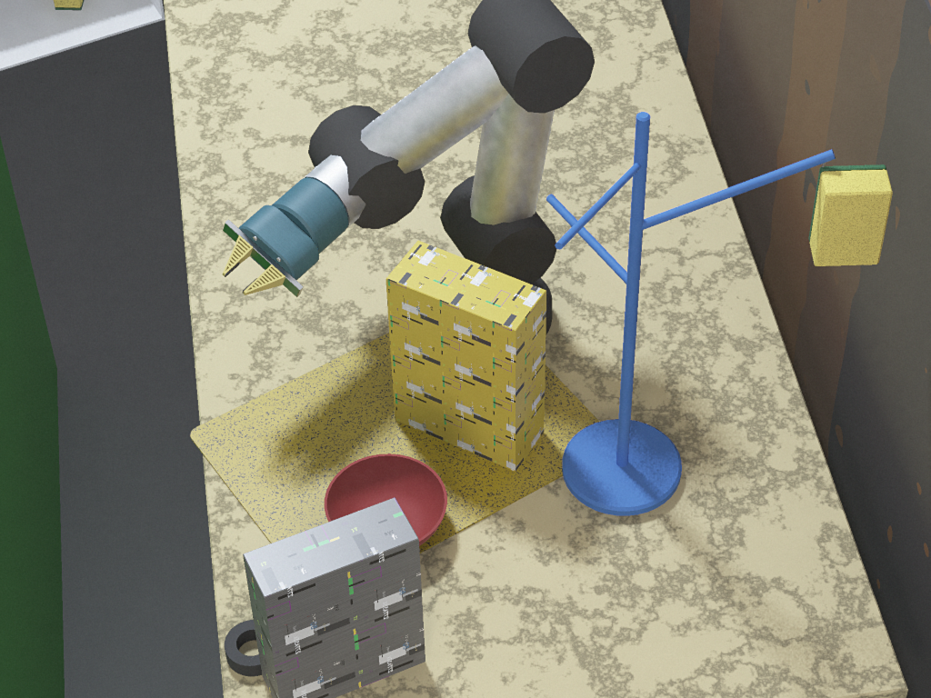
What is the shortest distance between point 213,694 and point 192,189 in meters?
0.908

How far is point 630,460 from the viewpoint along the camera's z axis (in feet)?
7.251

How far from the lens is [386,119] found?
2177 millimetres

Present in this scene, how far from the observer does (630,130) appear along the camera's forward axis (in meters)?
2.604

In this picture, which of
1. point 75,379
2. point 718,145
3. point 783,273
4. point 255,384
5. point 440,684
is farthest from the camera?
point 75,379

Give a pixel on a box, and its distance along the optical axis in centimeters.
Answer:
[467, 353], 212.2 centimeters

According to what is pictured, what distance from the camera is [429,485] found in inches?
85.65

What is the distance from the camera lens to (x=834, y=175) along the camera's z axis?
6.201ft

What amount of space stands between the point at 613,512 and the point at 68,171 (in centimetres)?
202.5

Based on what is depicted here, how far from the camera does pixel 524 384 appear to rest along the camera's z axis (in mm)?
2138

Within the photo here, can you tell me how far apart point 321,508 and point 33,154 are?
6.396 feet

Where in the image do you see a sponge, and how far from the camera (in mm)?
[850,214], 1893 mm

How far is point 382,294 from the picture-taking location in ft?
7.915

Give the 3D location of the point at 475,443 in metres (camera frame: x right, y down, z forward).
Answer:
(0.011, 0.103, 2.222)

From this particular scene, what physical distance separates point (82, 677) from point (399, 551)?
135.2 cm

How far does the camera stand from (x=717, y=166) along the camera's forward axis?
255.4cm

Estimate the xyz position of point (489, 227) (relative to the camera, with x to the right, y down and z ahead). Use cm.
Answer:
(2.6, -13.3, 222.1)

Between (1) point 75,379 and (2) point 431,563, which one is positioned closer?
(2) point 431,563

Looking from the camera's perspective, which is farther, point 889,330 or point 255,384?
point 255,384
